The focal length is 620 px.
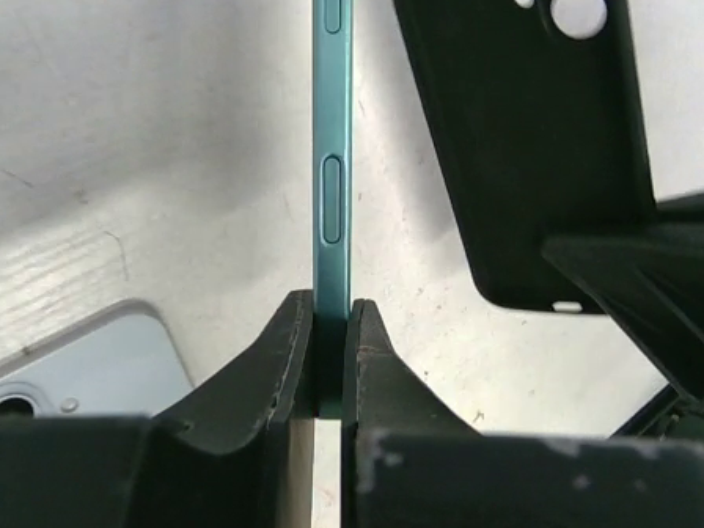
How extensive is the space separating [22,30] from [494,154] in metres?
0.170

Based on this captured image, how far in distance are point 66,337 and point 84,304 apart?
0.043 feet

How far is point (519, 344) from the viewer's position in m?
0.369

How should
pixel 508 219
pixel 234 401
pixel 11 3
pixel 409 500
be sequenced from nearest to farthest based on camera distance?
pixel 409 500 → pixel 234 401 → pixel 11 3 → pixel 508 219

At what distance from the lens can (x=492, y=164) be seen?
24.5cm

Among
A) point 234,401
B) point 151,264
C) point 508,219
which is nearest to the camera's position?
point 234,401

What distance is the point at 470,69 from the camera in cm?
23.0

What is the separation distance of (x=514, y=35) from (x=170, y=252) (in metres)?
0.148

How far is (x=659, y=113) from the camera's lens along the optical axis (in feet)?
1.265

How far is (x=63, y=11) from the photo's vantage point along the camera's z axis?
7.52 inches

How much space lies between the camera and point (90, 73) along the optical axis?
0.201m

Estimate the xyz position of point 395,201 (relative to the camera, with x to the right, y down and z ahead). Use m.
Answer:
(0.020, -0.029, 0.287)

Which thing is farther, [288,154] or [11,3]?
[288,154]

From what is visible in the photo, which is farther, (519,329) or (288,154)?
(519,329)

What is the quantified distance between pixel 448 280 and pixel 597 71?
14.5 centimetres

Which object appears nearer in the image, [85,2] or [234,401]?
[234,401]

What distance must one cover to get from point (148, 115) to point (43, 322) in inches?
3.19

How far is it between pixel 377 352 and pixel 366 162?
177mm

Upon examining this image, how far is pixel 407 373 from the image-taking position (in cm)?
9.7

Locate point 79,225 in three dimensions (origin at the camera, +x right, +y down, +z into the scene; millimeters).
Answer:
(-94, -13, 212)

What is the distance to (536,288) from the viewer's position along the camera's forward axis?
0.841ft

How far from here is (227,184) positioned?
23.9cm

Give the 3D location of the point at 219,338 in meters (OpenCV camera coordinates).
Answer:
(-0.054, 0.030, 0.255)
